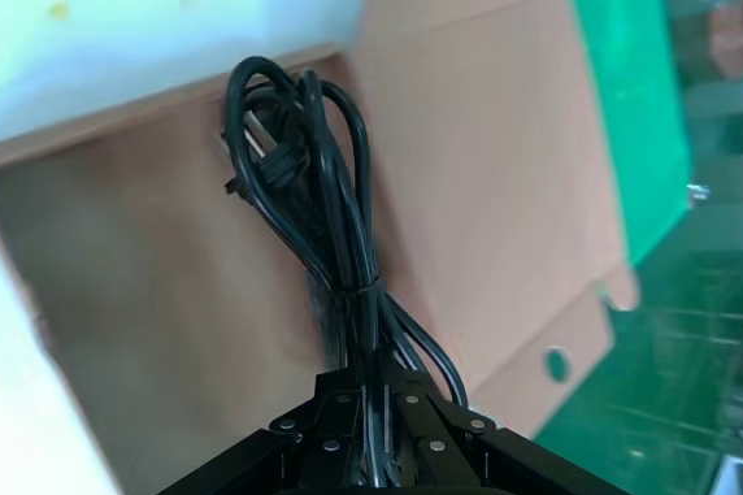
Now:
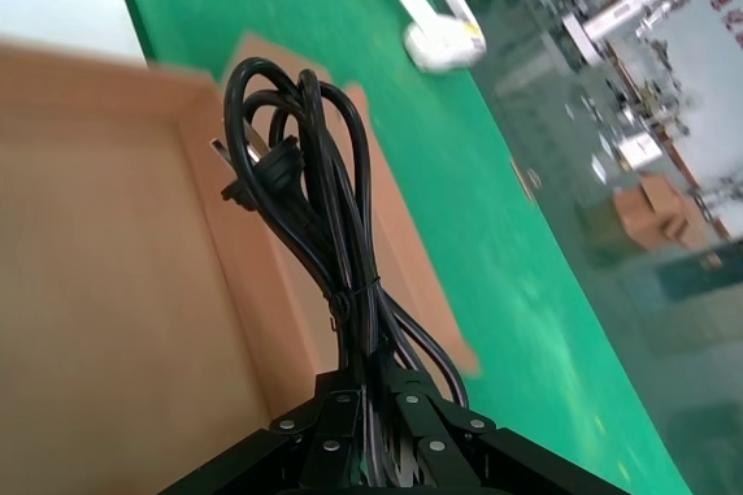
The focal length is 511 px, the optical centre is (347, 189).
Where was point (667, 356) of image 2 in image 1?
[703, 178]
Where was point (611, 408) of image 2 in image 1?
[645, 47]
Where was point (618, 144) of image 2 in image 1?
out of view
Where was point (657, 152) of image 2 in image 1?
out of view
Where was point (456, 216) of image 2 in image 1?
out of view
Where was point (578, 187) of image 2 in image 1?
out of view
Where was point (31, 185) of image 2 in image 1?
out of view
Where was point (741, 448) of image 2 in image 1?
[738, 272]
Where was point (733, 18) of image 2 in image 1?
out of view
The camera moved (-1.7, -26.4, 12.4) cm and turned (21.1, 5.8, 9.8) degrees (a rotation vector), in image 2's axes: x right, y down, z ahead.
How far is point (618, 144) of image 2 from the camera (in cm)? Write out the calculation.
In image 1: out of view, so can't triangulate
Depth by eye ≈ 474.6 cm
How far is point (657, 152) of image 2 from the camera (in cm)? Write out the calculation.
In image 1: out of view, so can't triangulate
Depth by eye ≈ 444.8 cm
